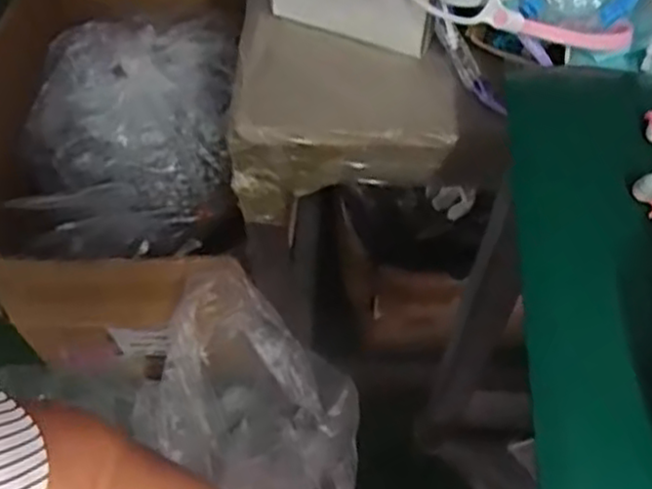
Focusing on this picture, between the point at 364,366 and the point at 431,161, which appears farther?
the point at 364,366

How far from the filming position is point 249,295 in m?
0.787

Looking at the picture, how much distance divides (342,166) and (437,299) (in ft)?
1.372

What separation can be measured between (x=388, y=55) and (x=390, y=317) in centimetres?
49.3

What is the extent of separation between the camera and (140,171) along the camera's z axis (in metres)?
1.006

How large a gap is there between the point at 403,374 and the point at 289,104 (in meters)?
0.531

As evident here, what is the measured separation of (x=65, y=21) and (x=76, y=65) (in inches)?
4.38

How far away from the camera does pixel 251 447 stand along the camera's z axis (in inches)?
38.77

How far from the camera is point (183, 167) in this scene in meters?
1.011

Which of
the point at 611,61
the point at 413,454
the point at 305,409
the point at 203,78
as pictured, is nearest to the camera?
the point at 611,61

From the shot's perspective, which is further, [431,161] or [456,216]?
[456,216]

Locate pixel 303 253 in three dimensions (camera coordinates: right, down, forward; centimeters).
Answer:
(-3.3, 1.3, 107.1)

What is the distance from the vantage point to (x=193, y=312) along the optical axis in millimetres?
830

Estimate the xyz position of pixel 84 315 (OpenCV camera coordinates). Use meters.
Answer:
(-0.305, 0.091, 0.954)

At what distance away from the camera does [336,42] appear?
1.953 ft

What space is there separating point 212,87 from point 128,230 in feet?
0.733

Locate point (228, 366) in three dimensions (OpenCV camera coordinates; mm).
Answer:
(-125, 158, 961)

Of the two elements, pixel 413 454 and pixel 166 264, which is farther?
pixel 413 454

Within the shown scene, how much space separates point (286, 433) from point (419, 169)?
1.695ft

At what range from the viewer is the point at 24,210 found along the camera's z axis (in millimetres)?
945

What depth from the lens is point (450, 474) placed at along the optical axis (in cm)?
105.8

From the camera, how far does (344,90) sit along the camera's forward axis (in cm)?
60.6

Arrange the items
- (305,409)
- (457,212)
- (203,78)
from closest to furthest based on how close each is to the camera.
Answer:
(305,409), (457,212), (203,78)
